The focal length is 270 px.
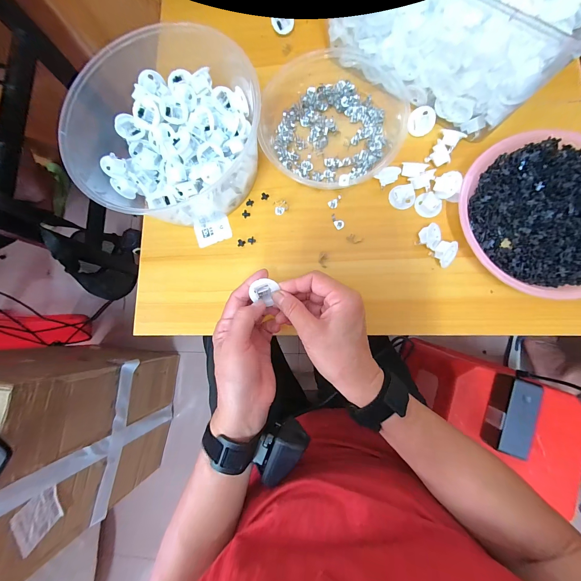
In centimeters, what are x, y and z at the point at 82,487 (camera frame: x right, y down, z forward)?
(-41.5, 39.3, 53.9)

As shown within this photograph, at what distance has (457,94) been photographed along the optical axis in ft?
1.035

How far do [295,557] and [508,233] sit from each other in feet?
1.306

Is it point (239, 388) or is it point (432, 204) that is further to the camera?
point (432, 204)

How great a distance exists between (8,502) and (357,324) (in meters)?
0.578

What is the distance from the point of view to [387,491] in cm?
25.4

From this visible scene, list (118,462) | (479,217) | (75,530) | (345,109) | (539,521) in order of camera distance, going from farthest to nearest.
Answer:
(118,462)
(75,530)
(345,109)
(479,217)
(539,521)

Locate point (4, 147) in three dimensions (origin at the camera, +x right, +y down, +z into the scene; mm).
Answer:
(-476, -238, 449)

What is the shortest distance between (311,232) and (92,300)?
103.0cm

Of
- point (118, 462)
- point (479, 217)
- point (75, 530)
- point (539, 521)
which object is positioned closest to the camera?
point (539, 521)

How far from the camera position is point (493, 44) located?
10.26 inches

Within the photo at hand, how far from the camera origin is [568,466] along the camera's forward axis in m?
0.491

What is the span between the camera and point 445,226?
1.132 ft

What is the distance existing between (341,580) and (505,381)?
1.602 ft

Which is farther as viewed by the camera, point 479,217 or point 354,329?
point 479,217

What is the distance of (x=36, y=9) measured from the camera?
48.3cm

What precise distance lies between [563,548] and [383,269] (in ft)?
0.929

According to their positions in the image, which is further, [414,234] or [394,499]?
[414,234]

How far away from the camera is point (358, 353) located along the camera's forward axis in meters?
0.237

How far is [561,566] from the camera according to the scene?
202mm

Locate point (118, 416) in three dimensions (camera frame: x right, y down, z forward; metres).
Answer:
(-0.396, 0.290, 0.622)

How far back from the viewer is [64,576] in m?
0.616

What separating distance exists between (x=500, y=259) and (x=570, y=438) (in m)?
0.446
